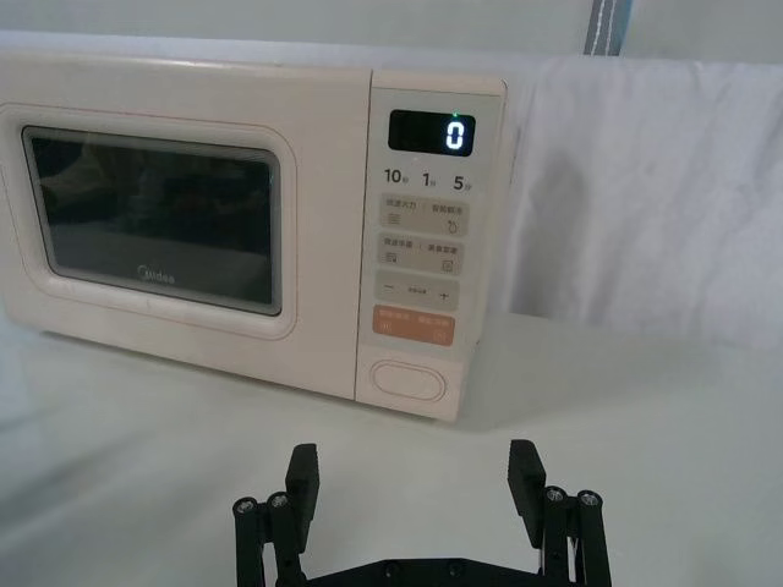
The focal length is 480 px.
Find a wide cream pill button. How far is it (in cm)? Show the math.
Position in the image: (410, 378)
Edge pixels: (370, 373), (445, 388)
Size in pixels = sqrt((445 - 370)**2 + (388 - 373)**2) = 76 px
Real size ~ 5.7 cm
Depth = focal length * real size / size in pixels = 480 * 5.7 / 76 = 36.0 cm
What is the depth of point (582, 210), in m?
0.613
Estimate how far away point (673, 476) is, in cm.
34.7
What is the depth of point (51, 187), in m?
0.380
